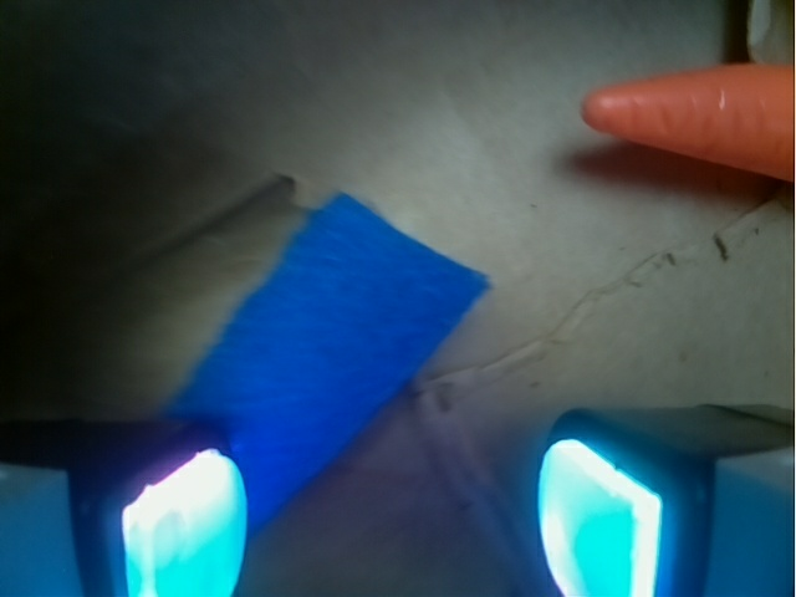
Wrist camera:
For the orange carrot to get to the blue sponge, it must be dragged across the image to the left.
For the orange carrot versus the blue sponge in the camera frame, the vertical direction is up.
